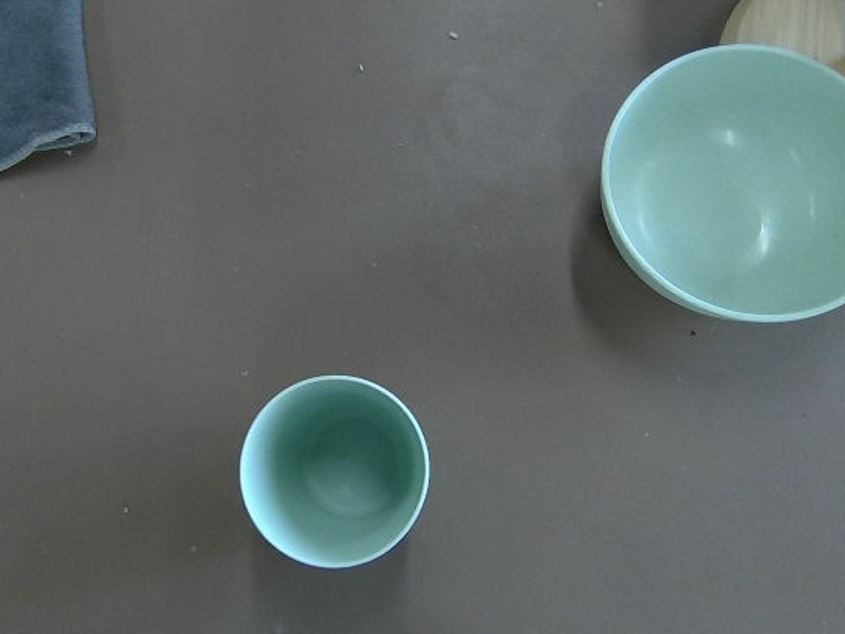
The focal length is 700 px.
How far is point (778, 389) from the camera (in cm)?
35.5
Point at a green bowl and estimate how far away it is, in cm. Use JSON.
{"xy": [333, 456], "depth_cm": 36.6}
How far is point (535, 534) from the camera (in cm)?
35.1
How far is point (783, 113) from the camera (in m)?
0.348
